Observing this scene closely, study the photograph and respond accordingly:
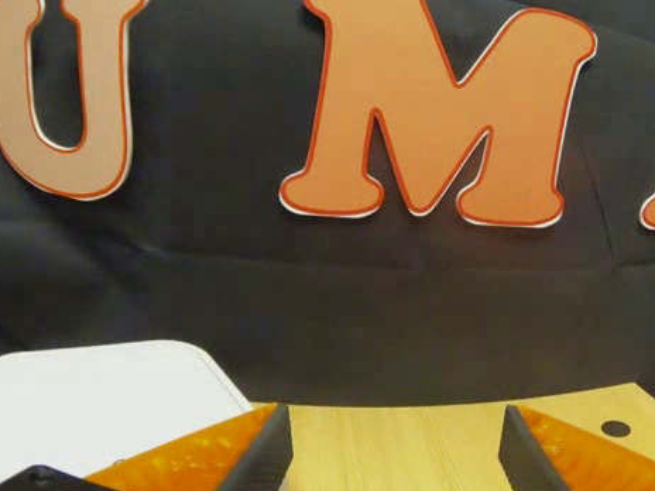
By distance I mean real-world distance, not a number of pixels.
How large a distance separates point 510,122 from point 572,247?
0.754 feet

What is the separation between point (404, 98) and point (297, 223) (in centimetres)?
21.3

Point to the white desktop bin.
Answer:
[85, 411]

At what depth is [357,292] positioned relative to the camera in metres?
0.59

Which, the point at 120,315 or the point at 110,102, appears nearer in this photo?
the point at 110,102

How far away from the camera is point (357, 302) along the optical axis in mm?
594

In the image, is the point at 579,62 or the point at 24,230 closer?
the point at 579,62

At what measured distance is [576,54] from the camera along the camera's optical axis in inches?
18.29

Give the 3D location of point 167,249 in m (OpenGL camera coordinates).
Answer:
(-0.209, -0.009, -0.563)

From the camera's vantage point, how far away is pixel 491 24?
0.45 meters

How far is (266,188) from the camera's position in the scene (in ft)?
1.75

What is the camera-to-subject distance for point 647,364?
0.66m

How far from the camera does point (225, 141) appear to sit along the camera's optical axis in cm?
50.8

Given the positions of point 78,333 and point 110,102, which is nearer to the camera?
point 110,102

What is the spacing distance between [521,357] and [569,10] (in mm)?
581

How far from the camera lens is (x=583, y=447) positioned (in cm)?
10.1

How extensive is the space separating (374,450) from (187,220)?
417 mm

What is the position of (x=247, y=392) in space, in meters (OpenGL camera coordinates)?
(-0.126, -0.254, -0.649)
